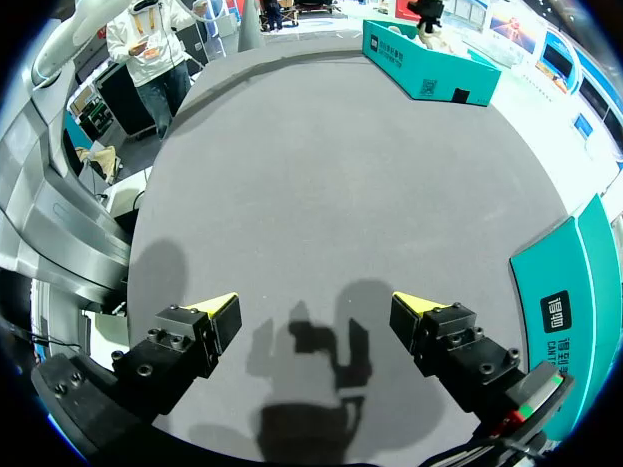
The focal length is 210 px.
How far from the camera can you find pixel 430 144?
319 mm

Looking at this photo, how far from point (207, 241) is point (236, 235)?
0.153ft

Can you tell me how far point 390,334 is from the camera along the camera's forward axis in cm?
20.9

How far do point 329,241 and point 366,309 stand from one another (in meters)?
0.094

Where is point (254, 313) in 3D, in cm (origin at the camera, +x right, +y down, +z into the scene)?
(-6.7, 9.5, 23.3)

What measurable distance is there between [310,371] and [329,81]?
0.586 meters

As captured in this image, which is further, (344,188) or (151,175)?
(151,175)

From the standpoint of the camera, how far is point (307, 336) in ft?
0.714

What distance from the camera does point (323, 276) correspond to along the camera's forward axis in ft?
0.804

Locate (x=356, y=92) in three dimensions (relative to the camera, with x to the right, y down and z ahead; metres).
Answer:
(0.103, -0.323, 0.402)

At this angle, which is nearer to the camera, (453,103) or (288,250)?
(288,250)

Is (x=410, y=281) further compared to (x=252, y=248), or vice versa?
(x=252, y=248)

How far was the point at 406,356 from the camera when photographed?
0.641ft

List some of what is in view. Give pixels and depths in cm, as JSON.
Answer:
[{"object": "table", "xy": [342, 190], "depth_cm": 29.1}]

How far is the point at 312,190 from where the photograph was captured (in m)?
0.296

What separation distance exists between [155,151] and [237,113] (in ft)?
6.535

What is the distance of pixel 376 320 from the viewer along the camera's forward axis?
21.8 centimetres

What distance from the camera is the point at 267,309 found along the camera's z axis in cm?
23.4
